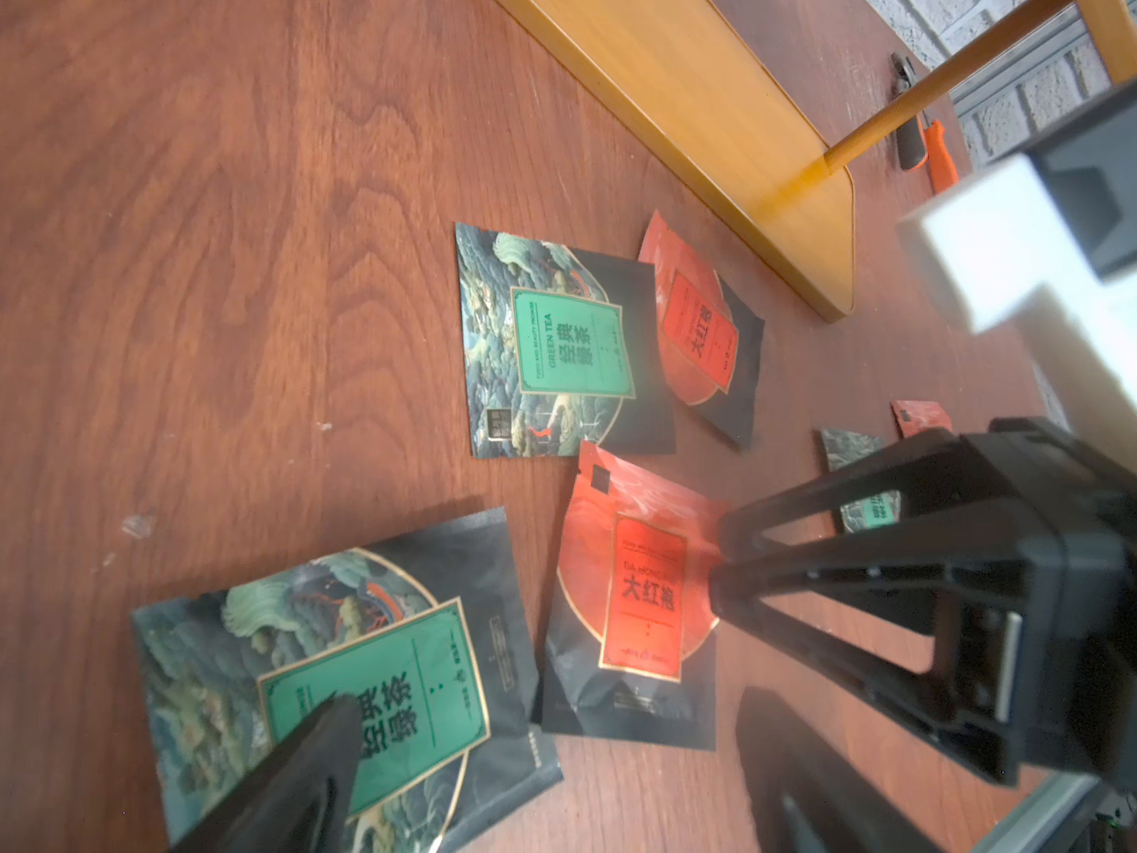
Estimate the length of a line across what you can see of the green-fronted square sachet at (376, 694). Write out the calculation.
Actual size ≈ 3.9 cm
Endpoints: (354, 640), (414, 785)
Size in pixels = √((414 - 354)² + (785 - 640)²) = 157 px
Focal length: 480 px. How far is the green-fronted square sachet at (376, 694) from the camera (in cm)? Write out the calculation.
Depth = focal length × actual size / size in pixels = 480 × 3.9 / 157 = 11.9 cm
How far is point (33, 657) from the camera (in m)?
0.097
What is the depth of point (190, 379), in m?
0.121
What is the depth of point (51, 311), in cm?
11.0
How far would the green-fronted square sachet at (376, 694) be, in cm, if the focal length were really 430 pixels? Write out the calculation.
Depth = focal length × actual size / size in pixels = 430 × 3.9 / 157 = 10.7 cm
